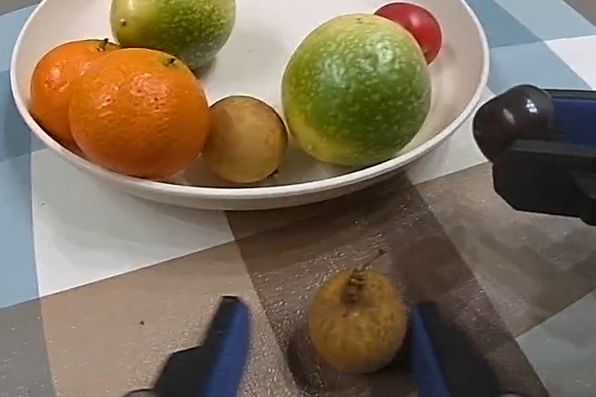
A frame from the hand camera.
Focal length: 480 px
<question>Of two statements, 'the tomato at (421, 23) is left of the centre' and 'the tomato at (421, 23) is right of the centre', which is true, the second or the first?</question>
<answer>the second</answer>
<question>A helper must lay a rope straight from the camera to one object. Which requires the longest rope, the tomato at (421, 23) or the small yellow-brown fruit at (356, 317)?</question>
<answer>the tomato</answer>
<question>If you faced the camera, which of your ears, left or right, would be nearer to the tomato at (421, 23)?</question>
<answer>left</answer>
<question>With pixel rows counted downward from the top edge, which has the smaller row number, the tomato at (421, 23) or the small yellow-brown fruit at (356, 317)?</question>
<answer>the tomato</answer>
